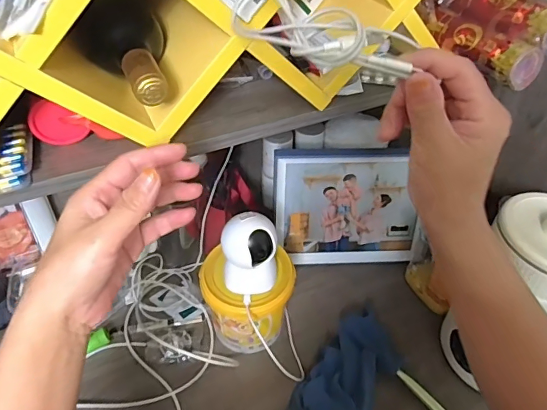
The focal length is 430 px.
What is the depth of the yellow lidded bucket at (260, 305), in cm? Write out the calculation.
Edge pixels: (220, 247), (220, 342)
True size ≈ 14.3 cm
Apparent size = 342 - 247 = 95 px
Distance from the camera = focal length × true size / apparent size = 430 × 14.3 / 95 = 64.7 cm
